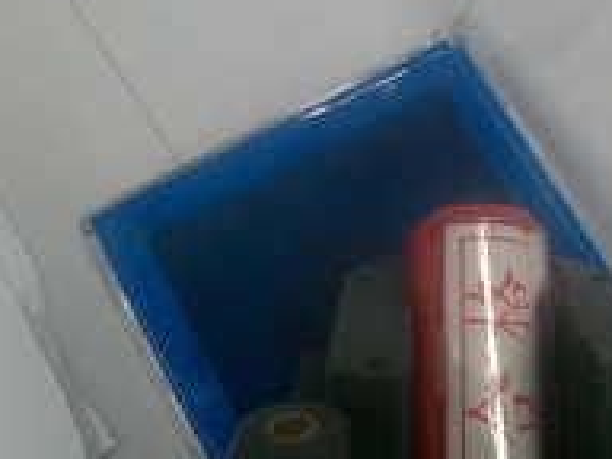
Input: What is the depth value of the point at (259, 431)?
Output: 7.0 cm.
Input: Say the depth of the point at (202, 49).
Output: 17.0 cm.
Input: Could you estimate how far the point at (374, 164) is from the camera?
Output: 14.0 cm.
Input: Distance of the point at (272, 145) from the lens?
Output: 14.1 cm.
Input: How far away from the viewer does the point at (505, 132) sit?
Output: 13.6 cm.
